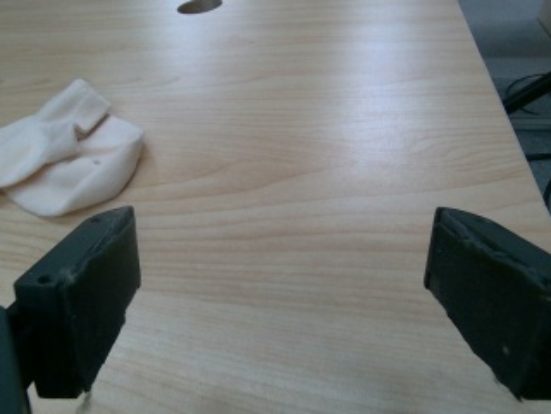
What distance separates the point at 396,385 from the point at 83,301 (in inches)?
3.90

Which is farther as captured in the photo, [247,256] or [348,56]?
[348,56]

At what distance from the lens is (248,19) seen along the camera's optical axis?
0.355 metres

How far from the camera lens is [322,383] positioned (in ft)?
0.401

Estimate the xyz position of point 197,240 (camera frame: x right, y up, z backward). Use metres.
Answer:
(-0.036, -0.015, -0.168)

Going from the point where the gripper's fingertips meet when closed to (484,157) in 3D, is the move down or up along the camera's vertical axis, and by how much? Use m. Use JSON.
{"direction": "up", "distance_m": 0.031}

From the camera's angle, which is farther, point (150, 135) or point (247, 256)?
point (150, 135)

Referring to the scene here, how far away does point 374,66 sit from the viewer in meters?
0.268

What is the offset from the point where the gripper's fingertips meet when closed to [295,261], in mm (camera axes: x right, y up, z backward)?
(6, -16, -44)

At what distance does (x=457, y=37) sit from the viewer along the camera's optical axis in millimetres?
290

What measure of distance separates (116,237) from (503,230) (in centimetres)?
8.4

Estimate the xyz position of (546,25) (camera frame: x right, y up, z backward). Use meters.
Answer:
(1.209, 0.813, -1.742)

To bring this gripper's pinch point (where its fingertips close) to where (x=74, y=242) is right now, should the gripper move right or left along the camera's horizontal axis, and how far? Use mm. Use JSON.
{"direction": "left", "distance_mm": 44}

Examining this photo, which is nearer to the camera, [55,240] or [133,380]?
[133,380]

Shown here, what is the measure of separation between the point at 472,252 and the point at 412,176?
112 mm

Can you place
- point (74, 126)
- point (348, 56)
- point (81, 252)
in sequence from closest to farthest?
1. point (81, 252)
2. point (74, 126)
3. point (348, 56)

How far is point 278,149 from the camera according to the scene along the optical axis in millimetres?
210

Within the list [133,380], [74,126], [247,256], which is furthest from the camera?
[74,126]

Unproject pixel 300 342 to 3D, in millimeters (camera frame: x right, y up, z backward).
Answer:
(9, -48, -132)

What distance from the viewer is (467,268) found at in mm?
81

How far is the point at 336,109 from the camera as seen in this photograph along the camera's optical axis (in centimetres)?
23.3

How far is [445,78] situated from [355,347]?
0.196 meters

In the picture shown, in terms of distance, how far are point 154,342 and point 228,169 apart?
98 mm

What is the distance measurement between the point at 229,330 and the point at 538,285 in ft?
0.327

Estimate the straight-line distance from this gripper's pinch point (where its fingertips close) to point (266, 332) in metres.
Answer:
0.045

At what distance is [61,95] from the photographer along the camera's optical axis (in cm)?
23.9

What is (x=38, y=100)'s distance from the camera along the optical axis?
0.279 metres
